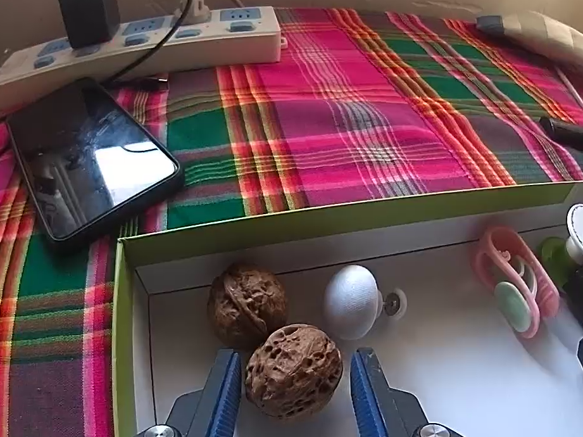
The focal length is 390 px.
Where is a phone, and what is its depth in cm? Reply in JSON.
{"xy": [92, 168], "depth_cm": 17.9}
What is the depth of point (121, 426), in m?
0.087
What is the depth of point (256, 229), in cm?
13.1
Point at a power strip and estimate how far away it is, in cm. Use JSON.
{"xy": [237, 34], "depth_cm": 24.8}
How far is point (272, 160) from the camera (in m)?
0.196
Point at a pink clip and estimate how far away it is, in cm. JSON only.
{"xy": [501, 243], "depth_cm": 15.0}
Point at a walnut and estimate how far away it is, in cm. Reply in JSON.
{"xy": [293, 374], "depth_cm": 10.4}
